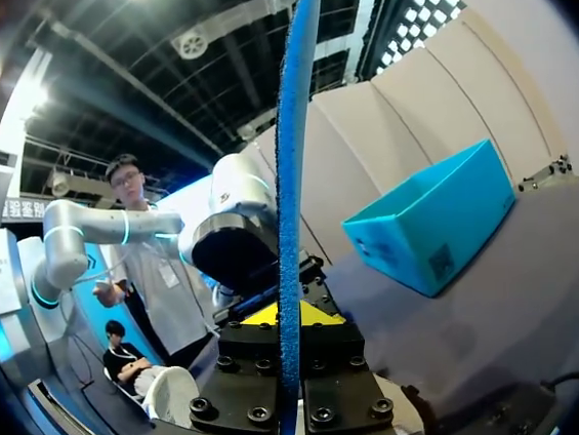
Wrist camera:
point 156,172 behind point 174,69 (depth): 240 centimeters
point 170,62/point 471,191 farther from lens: Point 170,62
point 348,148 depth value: 169 centimeters
